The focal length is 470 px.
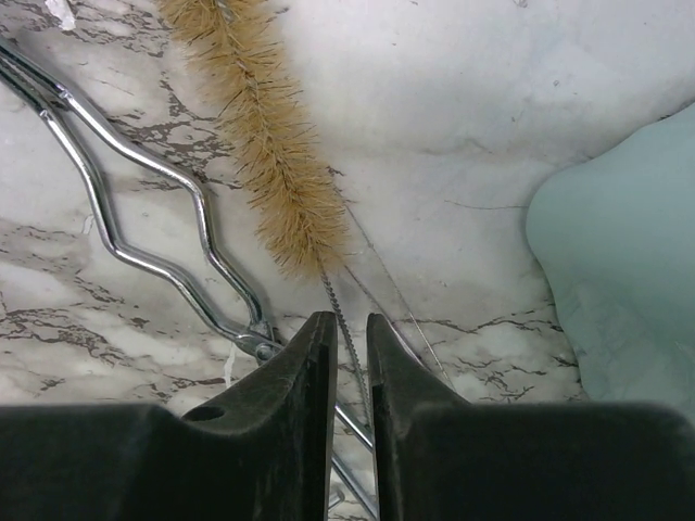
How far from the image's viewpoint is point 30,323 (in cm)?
15.0

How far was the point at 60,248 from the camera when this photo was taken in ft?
0.473

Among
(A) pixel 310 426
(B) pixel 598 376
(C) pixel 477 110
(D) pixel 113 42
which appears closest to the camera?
(A) pixel 310 426

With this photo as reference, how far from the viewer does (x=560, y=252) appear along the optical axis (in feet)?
0.518

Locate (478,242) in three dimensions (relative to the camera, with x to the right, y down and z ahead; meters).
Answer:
(0.046, -0.006, 0.164)

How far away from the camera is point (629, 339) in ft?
0.557

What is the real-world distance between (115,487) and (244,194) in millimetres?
122

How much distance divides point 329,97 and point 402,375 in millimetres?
89

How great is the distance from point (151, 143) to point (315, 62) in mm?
53

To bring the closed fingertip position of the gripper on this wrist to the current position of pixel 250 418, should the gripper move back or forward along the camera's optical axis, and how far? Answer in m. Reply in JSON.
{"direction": "back", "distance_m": 0.079}

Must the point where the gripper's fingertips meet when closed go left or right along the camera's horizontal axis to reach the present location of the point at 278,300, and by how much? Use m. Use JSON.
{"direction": "left", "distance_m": 0.024}

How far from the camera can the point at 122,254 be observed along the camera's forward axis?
14.7 centimetres

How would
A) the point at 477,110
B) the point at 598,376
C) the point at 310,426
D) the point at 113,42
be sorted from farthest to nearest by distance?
the point at 598,376 > the point at 477,110 > the point at 113,42 > the point at 310,426

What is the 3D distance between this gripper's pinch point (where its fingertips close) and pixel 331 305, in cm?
1.6

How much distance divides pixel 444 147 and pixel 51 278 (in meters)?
0.129

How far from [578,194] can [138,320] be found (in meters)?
0.148

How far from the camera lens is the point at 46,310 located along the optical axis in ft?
0.491

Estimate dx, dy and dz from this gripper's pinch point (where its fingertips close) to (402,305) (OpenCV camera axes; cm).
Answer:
(1.8, -0.4, 1.8)

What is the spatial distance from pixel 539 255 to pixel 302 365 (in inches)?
4.06

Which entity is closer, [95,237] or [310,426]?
[310,426]

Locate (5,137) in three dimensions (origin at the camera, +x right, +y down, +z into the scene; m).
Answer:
(-0.094, -0.034, 0.133)

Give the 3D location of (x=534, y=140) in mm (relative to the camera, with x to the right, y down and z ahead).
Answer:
(63, -40, 156)

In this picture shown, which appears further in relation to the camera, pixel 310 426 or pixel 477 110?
pixel 477 110

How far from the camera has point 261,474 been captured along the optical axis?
0.179ft

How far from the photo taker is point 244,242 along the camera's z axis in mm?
152

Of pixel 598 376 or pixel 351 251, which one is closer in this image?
pixel 351 251

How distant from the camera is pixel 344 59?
0.139m
